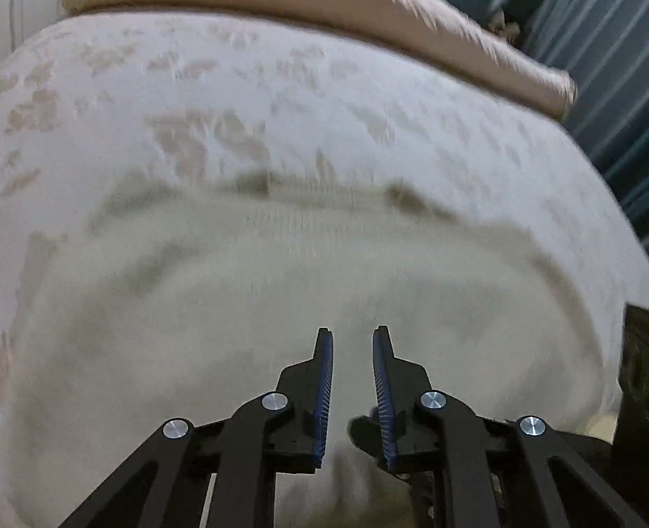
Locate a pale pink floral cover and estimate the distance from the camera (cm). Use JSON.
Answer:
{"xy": [194, 80], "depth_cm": 36.7}

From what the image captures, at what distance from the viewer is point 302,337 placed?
0.212 metres

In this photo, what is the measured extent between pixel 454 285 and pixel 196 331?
0.699ft

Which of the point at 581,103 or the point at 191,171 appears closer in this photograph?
the point at 191,171

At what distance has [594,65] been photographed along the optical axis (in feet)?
3.332

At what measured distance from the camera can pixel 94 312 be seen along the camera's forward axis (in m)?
0.176

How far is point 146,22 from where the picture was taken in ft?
1.433

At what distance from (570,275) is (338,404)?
433mm

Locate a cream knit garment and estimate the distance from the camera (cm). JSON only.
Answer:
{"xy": [267, 284], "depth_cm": 22.6}

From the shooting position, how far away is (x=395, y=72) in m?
0.593

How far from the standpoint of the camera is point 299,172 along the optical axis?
12.84 inches

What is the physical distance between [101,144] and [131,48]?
266mm

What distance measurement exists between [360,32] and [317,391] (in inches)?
32.99

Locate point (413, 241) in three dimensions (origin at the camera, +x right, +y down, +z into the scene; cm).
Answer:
(8.1, -2.0, 28.7)

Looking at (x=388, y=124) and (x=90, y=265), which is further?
(x=388, y=124)

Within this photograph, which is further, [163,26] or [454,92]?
[454,92]

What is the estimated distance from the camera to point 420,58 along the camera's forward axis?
2.380 ft

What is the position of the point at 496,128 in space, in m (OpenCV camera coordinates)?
(0.390, -0.313, 0.623)

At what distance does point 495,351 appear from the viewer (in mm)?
245
